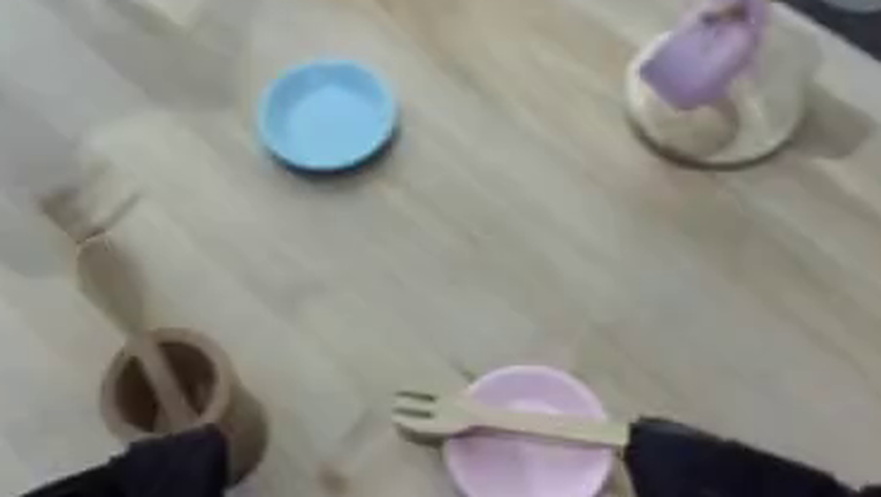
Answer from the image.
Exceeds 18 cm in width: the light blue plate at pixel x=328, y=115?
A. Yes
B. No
B
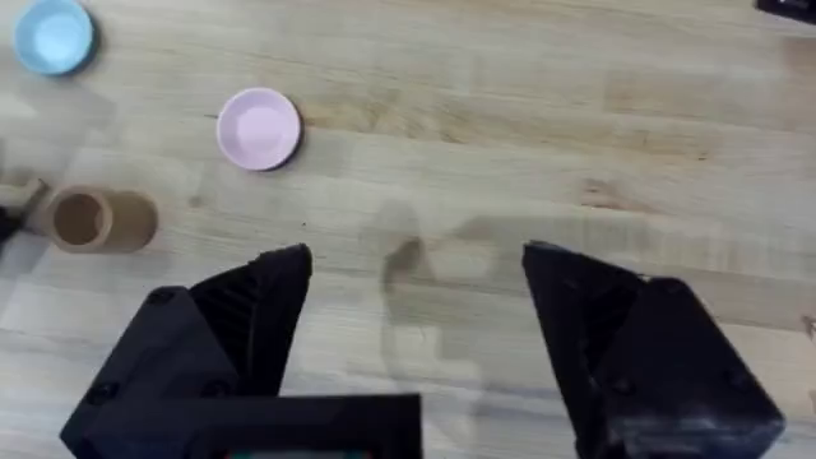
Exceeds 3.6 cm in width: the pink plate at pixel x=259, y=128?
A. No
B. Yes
B
